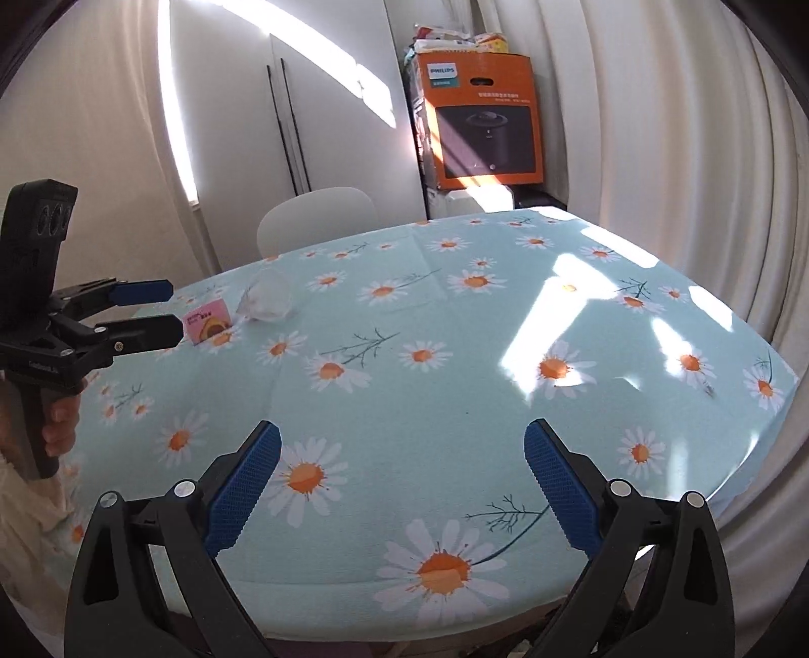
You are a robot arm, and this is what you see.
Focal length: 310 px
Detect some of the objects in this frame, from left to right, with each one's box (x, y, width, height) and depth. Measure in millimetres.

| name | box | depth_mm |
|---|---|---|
| pink small box | [183, 299, 50, 46] | 340 |
| clear plastic bag | [236, 268, 56, 54] | 318 |
| white chair | [257, 187, 123, 71] | 903 |
| orange cardboard box | [409, 52, 135, 138] | 850 |

